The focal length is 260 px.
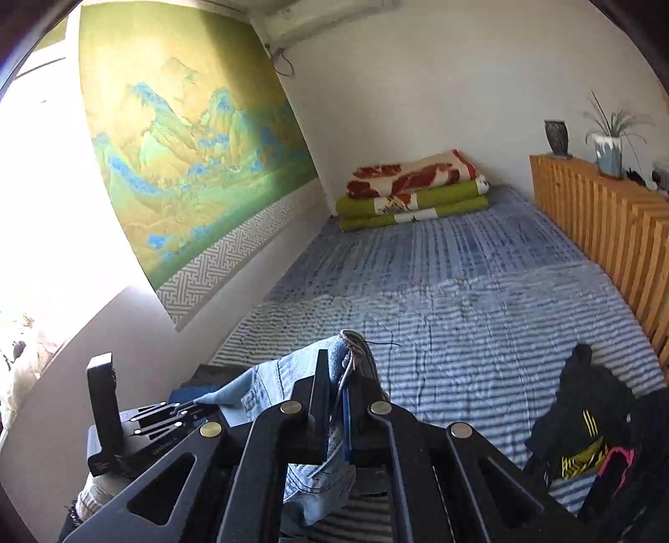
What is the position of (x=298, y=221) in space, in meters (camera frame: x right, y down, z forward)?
(-0.209, -0.397, 1.456)

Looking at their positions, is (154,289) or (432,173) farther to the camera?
(432,173)

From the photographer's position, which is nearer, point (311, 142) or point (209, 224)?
point (209, 224)

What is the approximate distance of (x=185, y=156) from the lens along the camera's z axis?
2.534 ft

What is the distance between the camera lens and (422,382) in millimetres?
498

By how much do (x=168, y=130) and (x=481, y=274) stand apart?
4.010 feet

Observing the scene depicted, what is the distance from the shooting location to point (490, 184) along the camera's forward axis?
4.614 feet

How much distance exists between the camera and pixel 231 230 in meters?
0.98

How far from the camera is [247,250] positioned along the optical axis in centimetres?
106.5

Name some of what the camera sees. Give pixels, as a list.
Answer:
- wooden slatted cabinet (606, 226)
- pants (289, 376)

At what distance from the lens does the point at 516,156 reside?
122.9 cm

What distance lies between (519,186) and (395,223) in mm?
1000

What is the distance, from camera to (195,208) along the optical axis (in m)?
0.82

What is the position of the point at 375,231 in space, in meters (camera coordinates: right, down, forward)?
(0.221, -0.313, 1.360)

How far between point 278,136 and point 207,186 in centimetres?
69.8

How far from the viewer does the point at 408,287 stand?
806 millimetres

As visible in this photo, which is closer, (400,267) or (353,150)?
(400,267)

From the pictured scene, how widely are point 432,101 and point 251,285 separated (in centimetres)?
155.1
